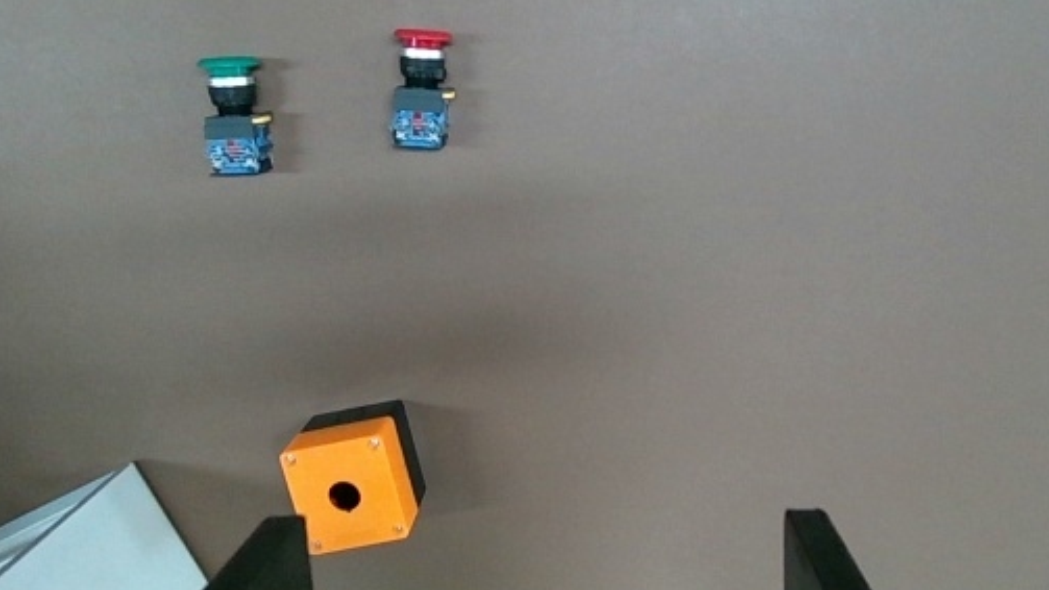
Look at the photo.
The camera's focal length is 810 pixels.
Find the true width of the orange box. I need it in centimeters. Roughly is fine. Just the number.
9

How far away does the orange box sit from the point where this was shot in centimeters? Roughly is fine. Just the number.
54

